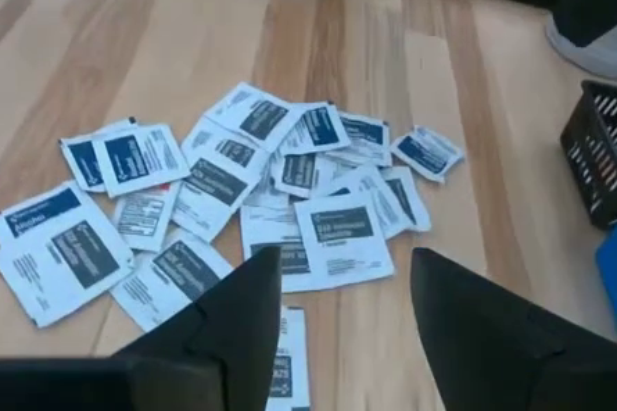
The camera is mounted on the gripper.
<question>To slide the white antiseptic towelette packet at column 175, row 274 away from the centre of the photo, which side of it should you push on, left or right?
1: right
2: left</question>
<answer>1: right</answer>
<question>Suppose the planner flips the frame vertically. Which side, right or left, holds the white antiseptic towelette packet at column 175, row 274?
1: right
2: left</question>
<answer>2: left</answer>
